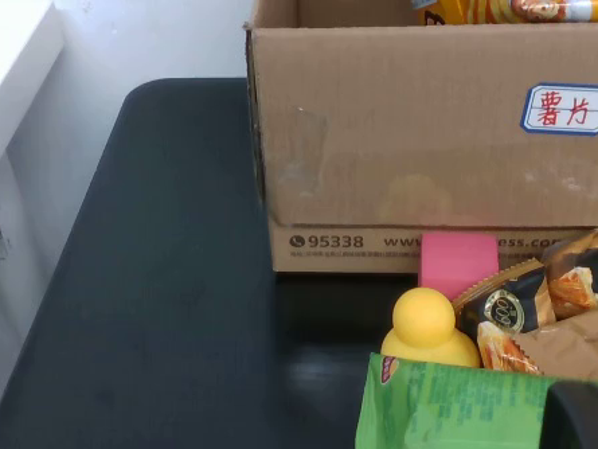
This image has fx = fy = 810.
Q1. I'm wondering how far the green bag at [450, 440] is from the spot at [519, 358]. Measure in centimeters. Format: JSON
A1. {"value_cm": 7.0}

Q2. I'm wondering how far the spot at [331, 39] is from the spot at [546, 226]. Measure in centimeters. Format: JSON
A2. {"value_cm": 14.7}

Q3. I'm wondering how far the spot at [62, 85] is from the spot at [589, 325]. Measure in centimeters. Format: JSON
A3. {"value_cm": 45.1}

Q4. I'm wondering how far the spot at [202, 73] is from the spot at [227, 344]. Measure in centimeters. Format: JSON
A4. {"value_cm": 28.8}

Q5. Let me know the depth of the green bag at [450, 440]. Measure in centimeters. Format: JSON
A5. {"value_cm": 29.8}

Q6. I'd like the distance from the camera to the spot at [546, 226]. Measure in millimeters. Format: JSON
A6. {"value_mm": 400}

